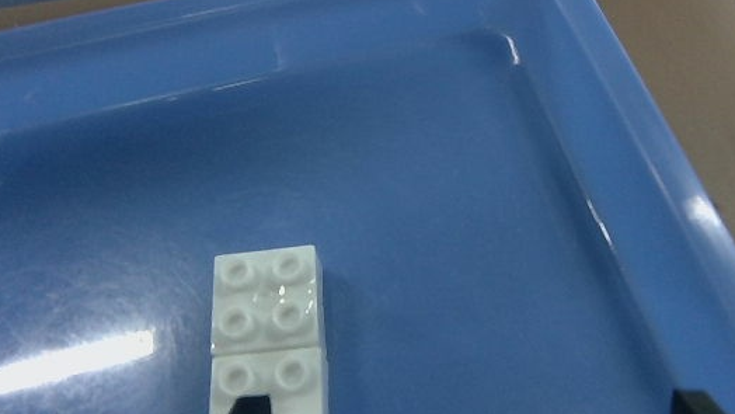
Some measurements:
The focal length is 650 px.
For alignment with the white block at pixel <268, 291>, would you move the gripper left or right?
Left.
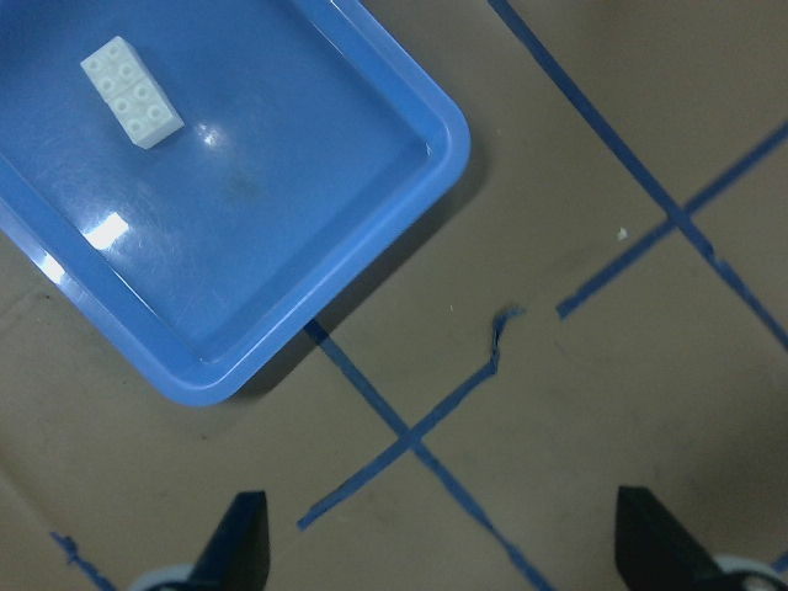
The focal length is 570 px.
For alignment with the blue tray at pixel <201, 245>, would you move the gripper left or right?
Left.
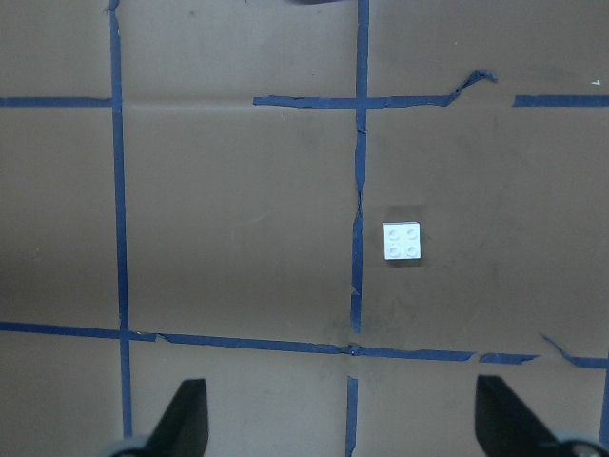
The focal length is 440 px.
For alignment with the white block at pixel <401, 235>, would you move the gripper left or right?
Right.
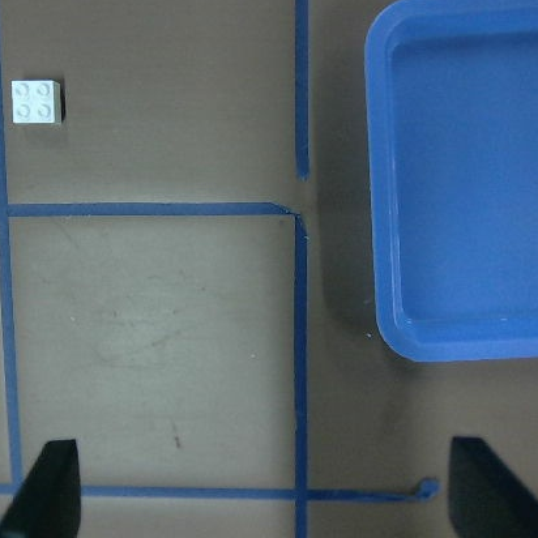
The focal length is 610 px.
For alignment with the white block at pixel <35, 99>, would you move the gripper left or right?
Left.
